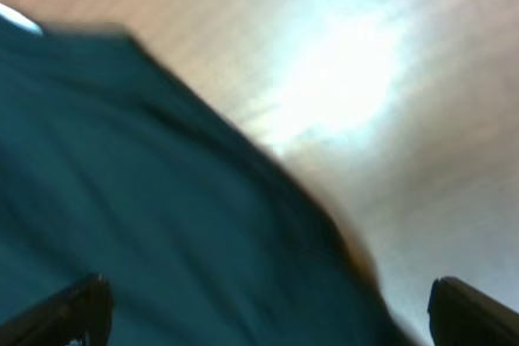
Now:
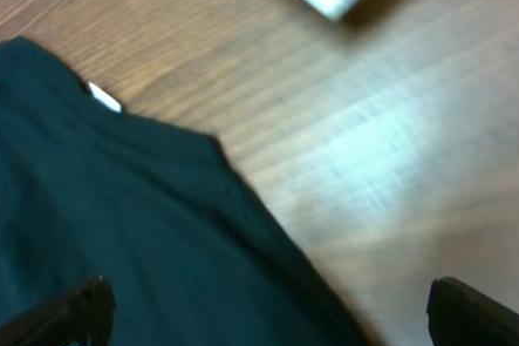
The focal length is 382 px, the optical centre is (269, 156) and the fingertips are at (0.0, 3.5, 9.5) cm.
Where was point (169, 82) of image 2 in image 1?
out of view
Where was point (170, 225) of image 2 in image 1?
[107, 127]
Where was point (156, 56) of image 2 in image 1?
out of view
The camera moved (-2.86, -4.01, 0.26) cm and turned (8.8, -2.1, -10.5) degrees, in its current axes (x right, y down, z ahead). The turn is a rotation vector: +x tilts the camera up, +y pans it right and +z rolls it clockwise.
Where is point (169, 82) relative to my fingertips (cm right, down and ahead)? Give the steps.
Same point in image 1: out of view, so can't triangulate
Estimated depth ≈ 22.6 cm
Right of the camera = (x - centre x) × depth / focal length = (169 - 269) × 22.6 / 382 = -5.9 cm
Down from the camera = (y - centre y) × depth / focal length = (82 - 156) × 22.6 / 382 = -4.4 cm
From the fingertips = (right, down, depth) - fingertips = (-5.9, -4.4, 22.6) - (0.0, 3.5, 9.5) = (-5.9, -7.9, 13.1) cm
If I closed now, would that point be between the fingertips? no
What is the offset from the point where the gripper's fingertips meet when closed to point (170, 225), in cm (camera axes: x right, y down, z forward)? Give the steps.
Same point in image 1: (107, 127)
Lens distortion: small
Without the rotation = (107, 127) rotated by (-8.8, 2.1, 10.5) degrees = (127, 158)
Disparity in y = 158 - 225 = -67 px
Pixels from centre = 158 - 156 = 2 px
Depth = (focal length × move down - pixels from centre × move ahead) / disparity = (382 × (-4.01) - 2 × 0.26) / (-67) = (-1531.82 - 0.52) / (-67) = -1532.34 / (-67) = 22.9 cm
Right of the camera = (x - centre x) × depth / focal length = (170 - 269) × 22.9 / 382 = -5.9 cm
Down from the camera = (y - centre y) × depth / focal length = (225 - 156) × 22.9 / 382 = 4.1 cm
From the fingertips = (right, down, depth) - fingertips = (-5.9, 4.1, 22.9) - (0.0, 3.5, 9.5) = (-5.9, 0.6, 13.4) cm
If I closed now, would that point be between the fingertips? no
